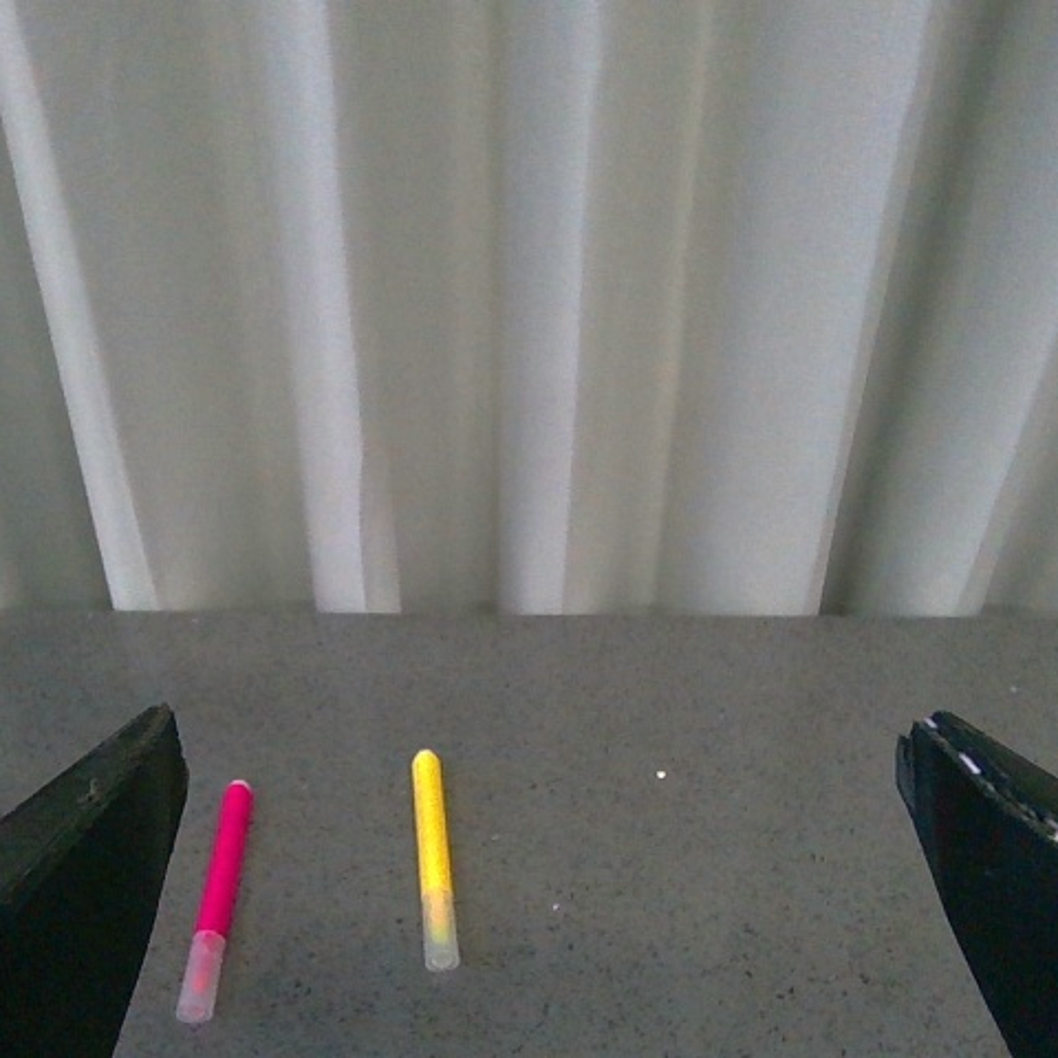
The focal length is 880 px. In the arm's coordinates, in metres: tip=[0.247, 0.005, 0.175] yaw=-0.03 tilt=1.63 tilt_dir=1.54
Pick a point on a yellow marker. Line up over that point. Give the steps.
Yellow marker: at (428, 805)
Going straight down, the gripper lands: below the picture
Error right in the picture ≈ -0.032 m
Error up in the picture ≈ 0.271 m
Picture right, in the arm's axes = (cos(yaw), sin(yaw)) = (cos(-0.03), sin(-0.03)) = (1.000, -0.030)
Picture up, in the arm's axes = (-sin(yaw), cos(yaw)) = (0.030, 1.000)
Move = error right × picture right + error up × picture up = -0.032 × (1.000, -0.030) + 0.271 × (0.030, 1.000) = (-0.024, 0.272) m
New position = tip + move = (0.247, 0.005) + (-0.024, 0.272) = (0.223, 0.277) m
Length of the move = √((-0.024)² + 0.272²) = 0.273 m
Already lined up (within 0.02 m)? 0.273 ≥ 0.02, so no
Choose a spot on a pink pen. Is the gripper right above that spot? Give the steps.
Pink pen: at (223, 876)
Going straight down, the gripper lands: below the picture
Error right in the picture ≈ -0.131 m
Error up in the picture ≈ 0.227 m
Picture right, in the arm's axes = (cos(yaw), sin(yaw)) = (cos(-0.03), sin(-0.03)) = (1.000, -0.030)
Picture up, in the arm's axes = (-sin(yaw), cos(yaw)) = (0.030, 1.000)
Move = error right × picture right + error up × picture up = -0.131 × (1.000, -0.030) + 0.227 × (0.030, 1.000) = (-0.124, 0.231) m
New position = tip + move = (0.247, 0.005) + (-0.124, 0.231) = (0.123, 0.236) m
Length of the move = √((-0.124)² + 0.231²) = 0.262 m
Lined up (within 0.02 m)? 0.262 ≥ 0.02, so no
